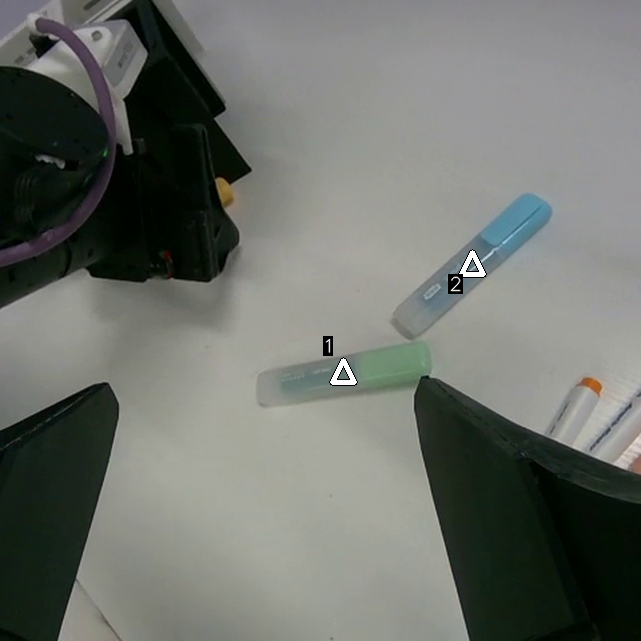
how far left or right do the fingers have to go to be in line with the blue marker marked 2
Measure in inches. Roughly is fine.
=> Right by 5 inches.
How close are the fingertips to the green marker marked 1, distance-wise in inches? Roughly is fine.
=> 8 inches.
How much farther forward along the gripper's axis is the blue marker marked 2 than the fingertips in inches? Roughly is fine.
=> 6 inches.
